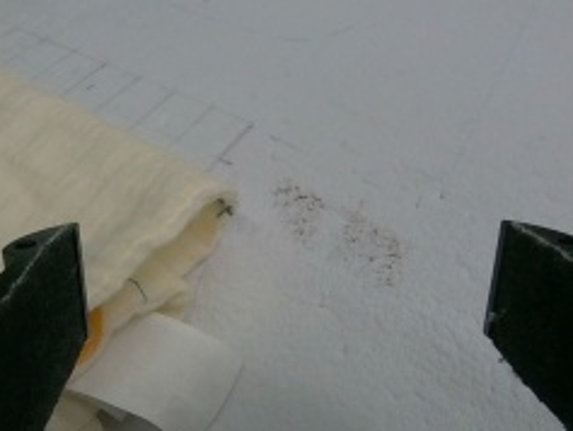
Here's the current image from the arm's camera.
### Depth check: which is nearer the camera, the spot at (59, 378) or the spot at (100, 340)?
the spot at (59, 378)

### If I'm looking through this camera, how far away is the little white tag located at (160, 383) (centimetres)? No need to be exact.
approximately 13 cm

### Which is more close to camera, the spot at (540, 320) or the spot at (363, 279)?
the spot at (540, 320)

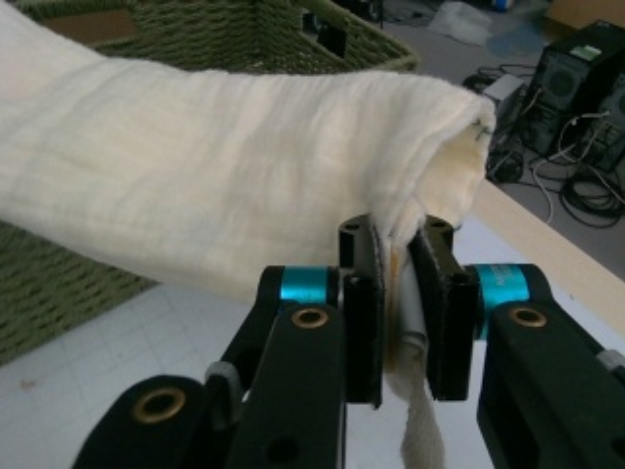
### Depth check: which is nearer the camera, the spot at (30, 393) or the cloth located at (198, 167)?
the cloth located at (198, 167)

### If I'm looking through this camera, how far away is the spot at (616, 43) (centimetres)? No need to be exact.
approximately 132 cm

### Which is more close to camera, the spot at (545, 321) or the spot at (360, 256)?
the spot at (545, 321)

